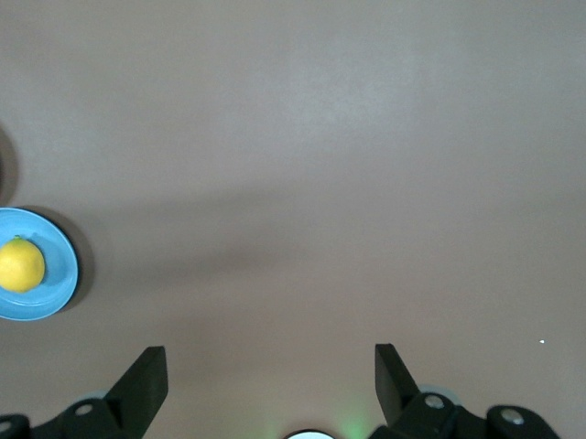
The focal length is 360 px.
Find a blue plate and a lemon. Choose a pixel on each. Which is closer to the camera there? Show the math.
Blue plate: pixel (48, 297), depth ≈ 61.7 cm
Lemon: pixel (21, 258), depth ≈ 55.3 cm
Depths: 55.3 < 61.7
Answer: lemon
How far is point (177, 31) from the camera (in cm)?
53.7
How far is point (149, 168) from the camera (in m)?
0.582
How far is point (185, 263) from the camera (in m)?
0.620
